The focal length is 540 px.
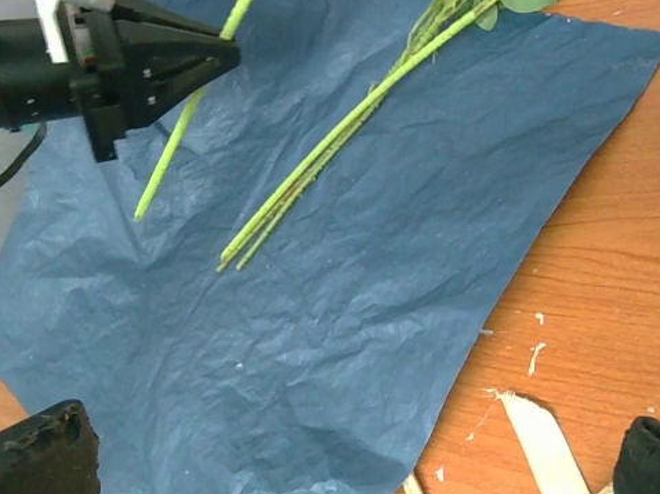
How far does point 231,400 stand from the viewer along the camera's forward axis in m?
0.433

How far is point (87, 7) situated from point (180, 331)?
0.307m

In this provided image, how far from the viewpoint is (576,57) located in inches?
13.81

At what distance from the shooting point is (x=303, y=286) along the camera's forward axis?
0.431 metres

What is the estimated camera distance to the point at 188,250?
21.07 inches

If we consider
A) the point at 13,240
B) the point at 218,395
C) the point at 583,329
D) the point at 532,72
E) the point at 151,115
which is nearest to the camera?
the point at 583,329

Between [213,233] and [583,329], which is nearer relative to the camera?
[583,329]

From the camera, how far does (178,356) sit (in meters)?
0.491

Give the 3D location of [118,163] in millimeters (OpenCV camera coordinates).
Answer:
(-210, -83, 543)

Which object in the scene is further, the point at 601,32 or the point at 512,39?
the point at 512,39

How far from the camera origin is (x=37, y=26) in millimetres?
294

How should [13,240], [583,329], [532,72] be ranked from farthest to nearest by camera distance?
[13,240]
[532,72]
[583,329]

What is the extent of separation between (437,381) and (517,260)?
0.087 m

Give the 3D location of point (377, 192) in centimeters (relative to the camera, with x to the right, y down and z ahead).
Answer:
(3.7, -4.2, 41.3)

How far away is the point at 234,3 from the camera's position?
0.501 metres

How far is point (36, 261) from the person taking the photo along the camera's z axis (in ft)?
1.933

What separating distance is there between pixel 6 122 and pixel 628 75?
36.6cm

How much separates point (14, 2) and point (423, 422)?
794 millimetres

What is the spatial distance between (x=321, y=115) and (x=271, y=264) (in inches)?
5.42

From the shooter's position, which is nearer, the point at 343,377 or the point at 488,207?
the point at 488,207

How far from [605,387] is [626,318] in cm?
3.9

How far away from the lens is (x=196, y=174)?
54.6cm

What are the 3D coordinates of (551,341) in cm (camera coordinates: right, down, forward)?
(12.9, 5.5, 30.8)
